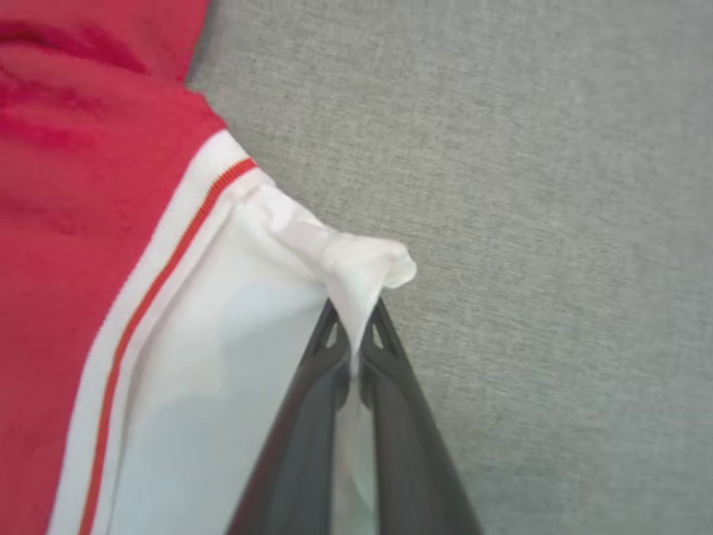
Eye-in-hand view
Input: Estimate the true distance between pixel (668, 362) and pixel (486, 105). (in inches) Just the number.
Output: 5
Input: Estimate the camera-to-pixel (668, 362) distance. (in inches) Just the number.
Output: 5
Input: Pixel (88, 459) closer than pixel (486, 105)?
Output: yes
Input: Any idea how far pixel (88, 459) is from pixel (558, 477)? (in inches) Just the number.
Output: 6
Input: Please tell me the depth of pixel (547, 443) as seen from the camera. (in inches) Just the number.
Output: 5
